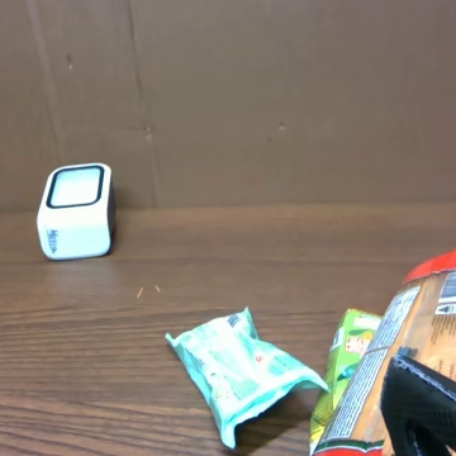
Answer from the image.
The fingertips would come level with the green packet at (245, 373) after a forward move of 15.0 centimeters.
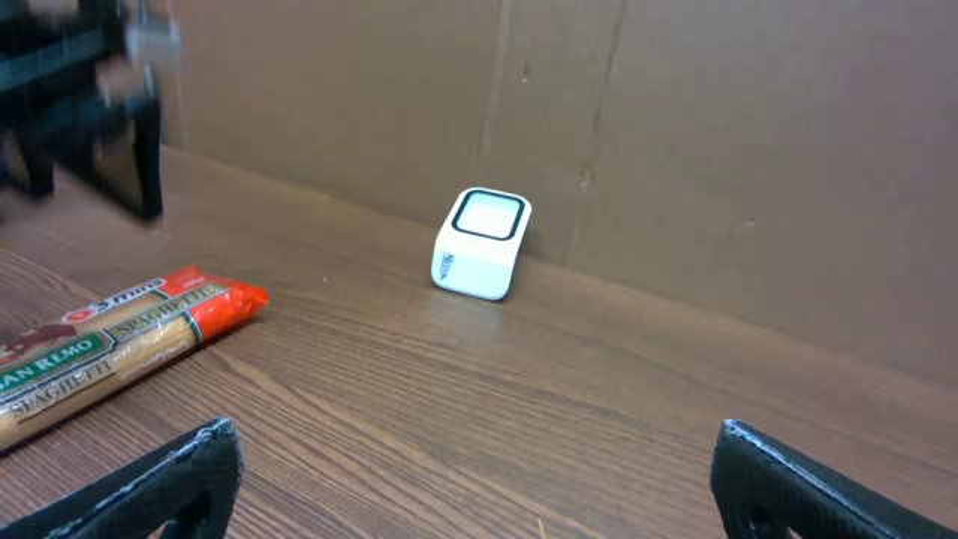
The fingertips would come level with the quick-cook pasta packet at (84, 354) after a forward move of 19.5 centimeters.
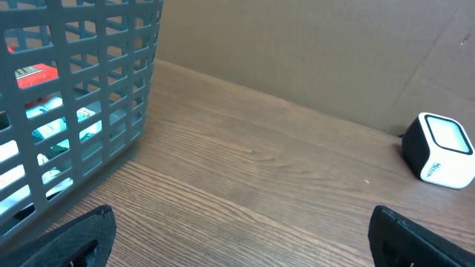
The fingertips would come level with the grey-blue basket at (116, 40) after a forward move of 13.7 centimeters.
